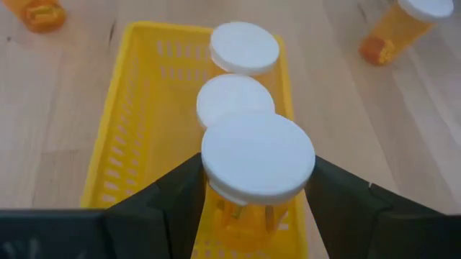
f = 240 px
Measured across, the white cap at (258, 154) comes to 0.044 m.
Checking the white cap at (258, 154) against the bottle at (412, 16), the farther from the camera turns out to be the bottle.
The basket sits 0.185 m from the camera.
